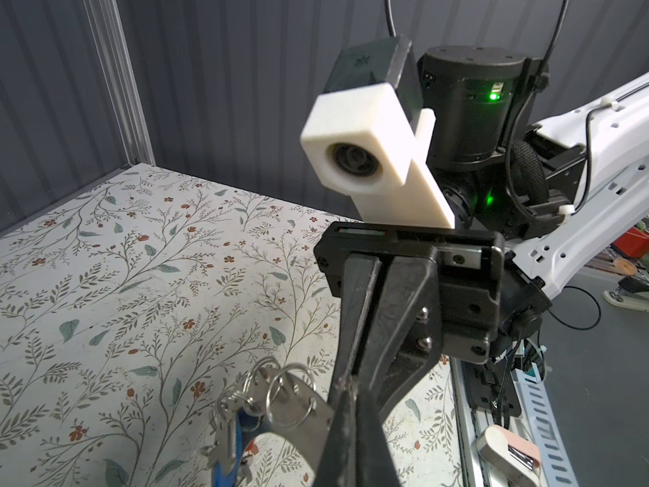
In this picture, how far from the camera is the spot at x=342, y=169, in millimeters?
117 mm

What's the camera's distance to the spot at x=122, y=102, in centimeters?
66.2 cm

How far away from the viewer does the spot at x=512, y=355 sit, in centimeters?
35.8 cm

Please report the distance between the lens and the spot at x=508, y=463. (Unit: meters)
0.295 m

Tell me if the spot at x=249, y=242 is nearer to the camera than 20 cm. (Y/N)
N

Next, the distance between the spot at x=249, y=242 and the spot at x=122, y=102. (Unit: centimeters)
41.9 cm

